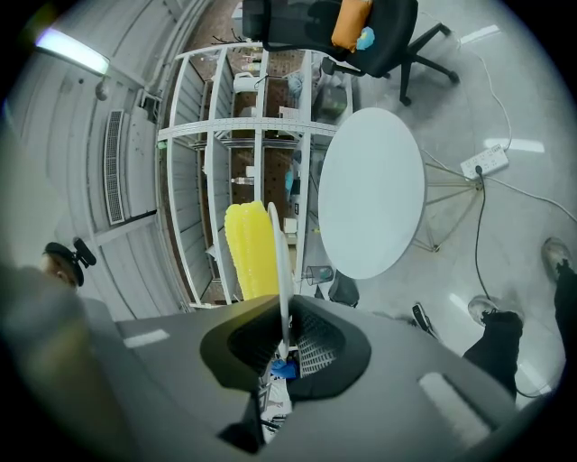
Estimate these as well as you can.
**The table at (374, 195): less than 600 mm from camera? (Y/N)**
Y

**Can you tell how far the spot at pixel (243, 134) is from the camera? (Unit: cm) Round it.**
145 cm

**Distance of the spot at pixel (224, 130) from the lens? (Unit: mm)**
960 mm

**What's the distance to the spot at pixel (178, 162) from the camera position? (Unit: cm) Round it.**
108 cm

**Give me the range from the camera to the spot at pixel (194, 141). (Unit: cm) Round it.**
133 cm

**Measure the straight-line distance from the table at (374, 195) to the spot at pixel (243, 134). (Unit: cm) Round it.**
177 cm

